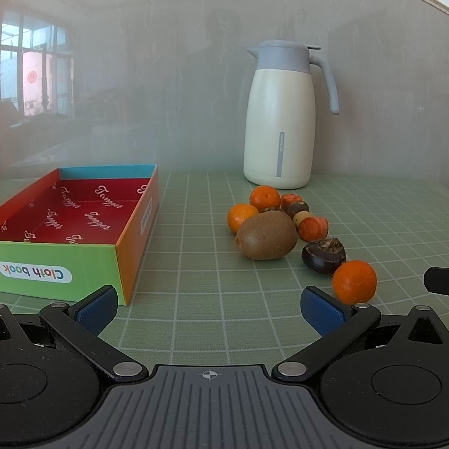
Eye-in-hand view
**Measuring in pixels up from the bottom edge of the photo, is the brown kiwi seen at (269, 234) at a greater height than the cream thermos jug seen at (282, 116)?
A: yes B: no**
B

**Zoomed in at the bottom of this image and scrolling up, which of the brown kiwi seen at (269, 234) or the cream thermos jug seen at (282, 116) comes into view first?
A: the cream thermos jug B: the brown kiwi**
B

